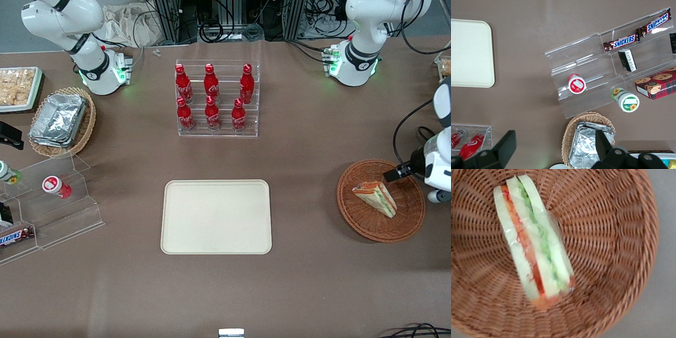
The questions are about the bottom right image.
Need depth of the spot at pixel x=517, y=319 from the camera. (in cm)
36.0 cm
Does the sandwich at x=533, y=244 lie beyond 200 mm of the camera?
yes
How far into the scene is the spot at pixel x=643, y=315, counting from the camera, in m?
0.399 m
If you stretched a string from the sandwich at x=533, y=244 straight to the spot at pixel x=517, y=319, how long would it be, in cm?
12.7 cm
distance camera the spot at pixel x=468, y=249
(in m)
0.352 m
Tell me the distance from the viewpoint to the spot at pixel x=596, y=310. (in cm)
35.0 cm
